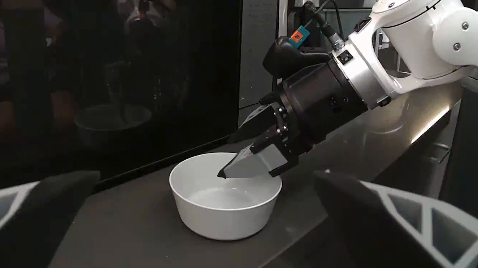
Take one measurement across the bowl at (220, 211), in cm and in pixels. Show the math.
Physical size ≈ 11.6 cm
Edges: (171, 171), (268, 220)
Apparent size = sqrt((268 - 171)^2 + (220 - 171)^2) = 109 px
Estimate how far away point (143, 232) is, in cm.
34.8
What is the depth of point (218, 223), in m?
0.327
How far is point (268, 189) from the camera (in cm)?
38.4
